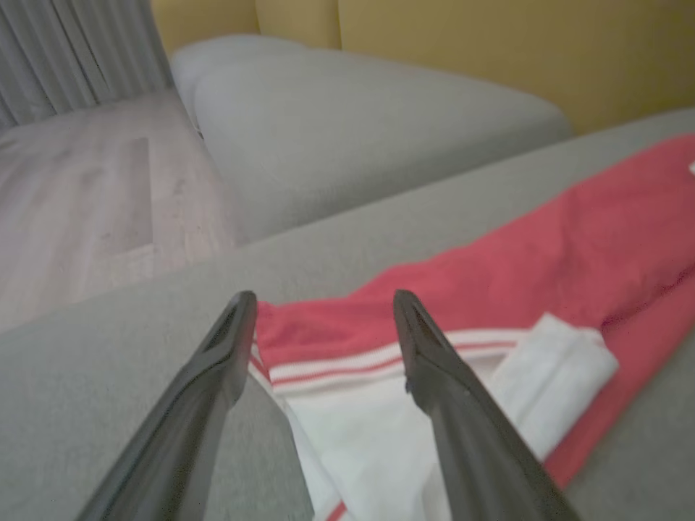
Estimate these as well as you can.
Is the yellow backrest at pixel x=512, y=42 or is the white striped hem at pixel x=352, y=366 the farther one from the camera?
It would be the yellow backrest.
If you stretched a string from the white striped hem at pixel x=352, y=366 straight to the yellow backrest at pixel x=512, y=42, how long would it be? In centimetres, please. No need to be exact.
Around 82 centimetres.
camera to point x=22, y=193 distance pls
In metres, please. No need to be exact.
Somewhere near 1.45 metres.
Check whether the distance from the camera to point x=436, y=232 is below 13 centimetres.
No.
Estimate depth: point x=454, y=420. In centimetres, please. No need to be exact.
7 centimetres from the camera.
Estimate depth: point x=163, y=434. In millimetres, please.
Roughly 59 millimetres.
